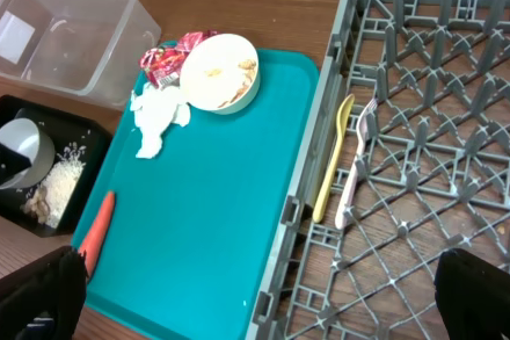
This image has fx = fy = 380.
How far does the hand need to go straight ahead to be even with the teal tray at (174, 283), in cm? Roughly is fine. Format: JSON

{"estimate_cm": 29}

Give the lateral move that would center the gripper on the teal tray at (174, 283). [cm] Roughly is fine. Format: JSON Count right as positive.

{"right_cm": -11}

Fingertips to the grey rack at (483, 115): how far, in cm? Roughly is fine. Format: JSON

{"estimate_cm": 42}

